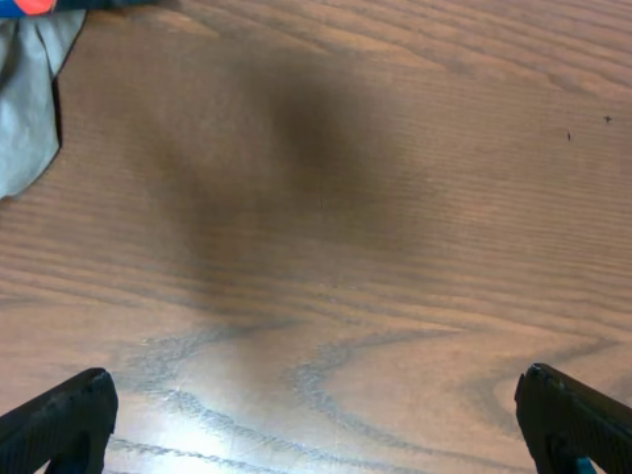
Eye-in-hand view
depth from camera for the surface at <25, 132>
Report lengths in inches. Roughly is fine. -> 9
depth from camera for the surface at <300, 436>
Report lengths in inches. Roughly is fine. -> 10
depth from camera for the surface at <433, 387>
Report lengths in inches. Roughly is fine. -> 10
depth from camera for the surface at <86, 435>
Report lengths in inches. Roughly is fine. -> 3
